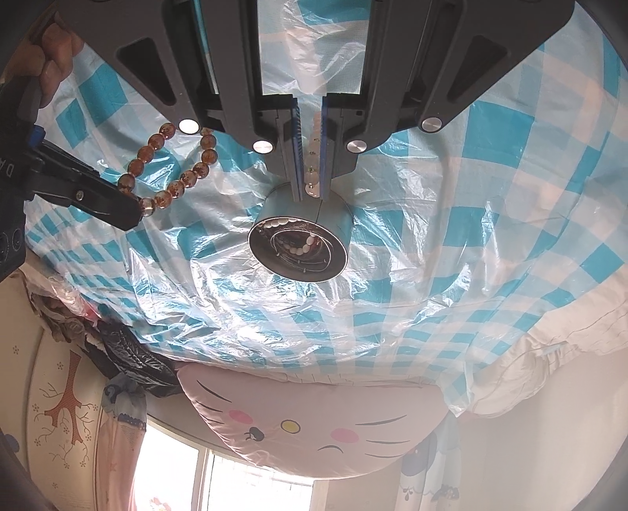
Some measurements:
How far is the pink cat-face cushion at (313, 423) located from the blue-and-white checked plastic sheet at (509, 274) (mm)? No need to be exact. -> around 782 mm
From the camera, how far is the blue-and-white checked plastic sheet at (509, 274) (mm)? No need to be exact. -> around 238 mm
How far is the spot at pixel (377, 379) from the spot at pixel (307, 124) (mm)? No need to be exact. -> around 811 mm
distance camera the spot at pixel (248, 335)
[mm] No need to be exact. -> around 534 mm
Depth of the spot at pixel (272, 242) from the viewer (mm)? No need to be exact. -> around 258 mm
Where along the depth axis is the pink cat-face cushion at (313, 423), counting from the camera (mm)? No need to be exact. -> around 705 mm
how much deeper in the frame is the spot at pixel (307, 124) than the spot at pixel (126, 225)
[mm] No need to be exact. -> around 65 mm
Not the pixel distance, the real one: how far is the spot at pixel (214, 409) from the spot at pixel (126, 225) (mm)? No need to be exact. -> around 959 mm
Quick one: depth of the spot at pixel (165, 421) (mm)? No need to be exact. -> around 916 mm
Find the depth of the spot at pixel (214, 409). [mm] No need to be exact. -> around 757 mm
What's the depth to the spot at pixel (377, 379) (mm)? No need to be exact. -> around 741 mm
